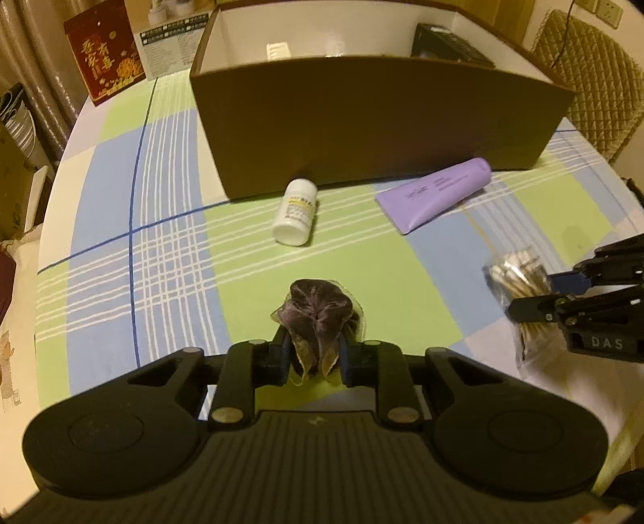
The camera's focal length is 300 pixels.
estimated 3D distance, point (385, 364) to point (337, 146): 17.2 centimeters.
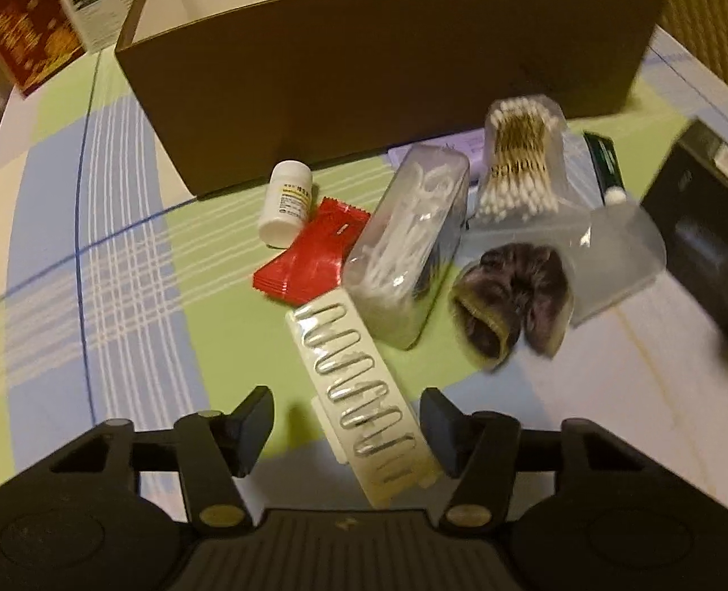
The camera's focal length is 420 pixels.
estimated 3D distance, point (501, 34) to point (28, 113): 48.2 centimeters.
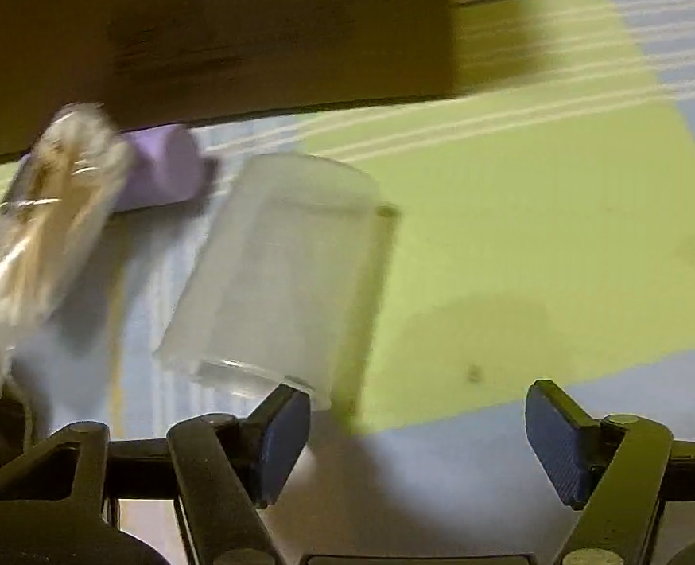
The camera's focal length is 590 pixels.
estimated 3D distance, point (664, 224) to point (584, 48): 8.8 centimeters.
